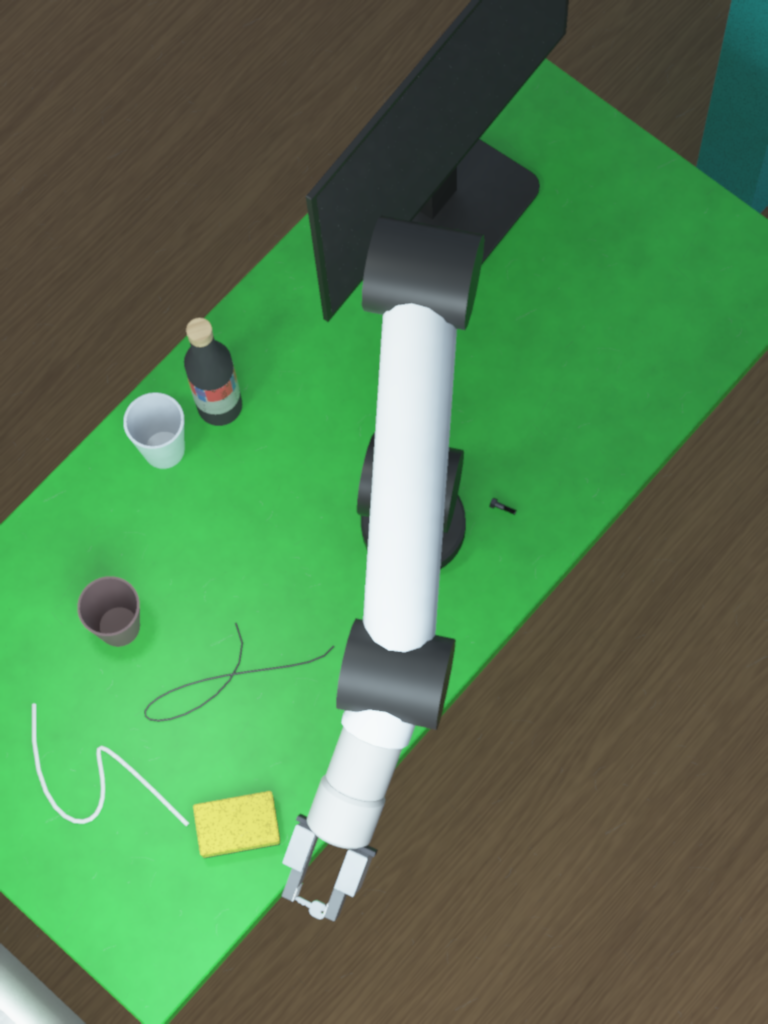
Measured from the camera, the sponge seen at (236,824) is 2.51 meters away.
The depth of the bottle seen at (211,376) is 2.57 meters.
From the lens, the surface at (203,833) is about 2.50 meters away.
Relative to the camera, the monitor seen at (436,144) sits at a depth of 2.59 meters.
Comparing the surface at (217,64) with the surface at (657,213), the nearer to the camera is the surface at (657,213).
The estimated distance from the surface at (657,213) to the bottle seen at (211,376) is 0.66 meters.
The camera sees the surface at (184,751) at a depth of 2.56 meters.
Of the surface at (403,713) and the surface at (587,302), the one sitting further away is the surface at (587,302).
